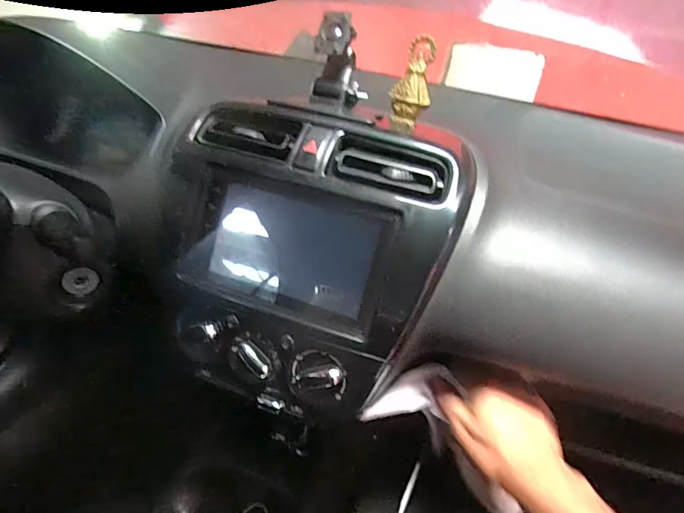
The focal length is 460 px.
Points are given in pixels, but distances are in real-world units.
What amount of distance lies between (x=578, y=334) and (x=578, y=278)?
0.046 meters

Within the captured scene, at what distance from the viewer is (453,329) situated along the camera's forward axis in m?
0.399

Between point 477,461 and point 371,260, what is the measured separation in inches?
7.81

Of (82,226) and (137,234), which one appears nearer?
(82,226)

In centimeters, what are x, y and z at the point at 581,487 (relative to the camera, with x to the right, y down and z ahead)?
(19.3, 18.6, 37.4)

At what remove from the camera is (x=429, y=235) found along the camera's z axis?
1.284 ft

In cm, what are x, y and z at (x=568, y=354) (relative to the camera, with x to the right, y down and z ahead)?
(18.7, 8.1, 38.4)

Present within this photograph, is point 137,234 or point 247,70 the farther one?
point 247,70

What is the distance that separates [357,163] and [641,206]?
11.36 inches

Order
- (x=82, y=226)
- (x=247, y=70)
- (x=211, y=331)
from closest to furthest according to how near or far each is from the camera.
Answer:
(x=211, y=331) < (x=82, y=226) < (x=247, y=70)

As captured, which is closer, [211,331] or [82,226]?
[211,331]

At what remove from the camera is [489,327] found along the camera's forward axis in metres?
0.394

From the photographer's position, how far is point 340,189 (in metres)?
0.406

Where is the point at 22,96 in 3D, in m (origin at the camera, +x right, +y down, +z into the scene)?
(-0.439, -0.220, 0.636)

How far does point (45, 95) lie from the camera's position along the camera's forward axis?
2.133 feet

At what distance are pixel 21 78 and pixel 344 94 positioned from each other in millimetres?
484

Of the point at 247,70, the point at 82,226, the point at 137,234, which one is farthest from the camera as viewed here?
the point at 247,70

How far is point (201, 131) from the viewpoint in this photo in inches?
17.90

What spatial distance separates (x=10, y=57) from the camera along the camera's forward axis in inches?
24.34

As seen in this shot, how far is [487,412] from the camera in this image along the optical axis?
1.370 ft

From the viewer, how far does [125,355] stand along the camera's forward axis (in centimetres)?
57.7

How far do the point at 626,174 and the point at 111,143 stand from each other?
67.9cm

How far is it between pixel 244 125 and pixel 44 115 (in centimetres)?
39.3
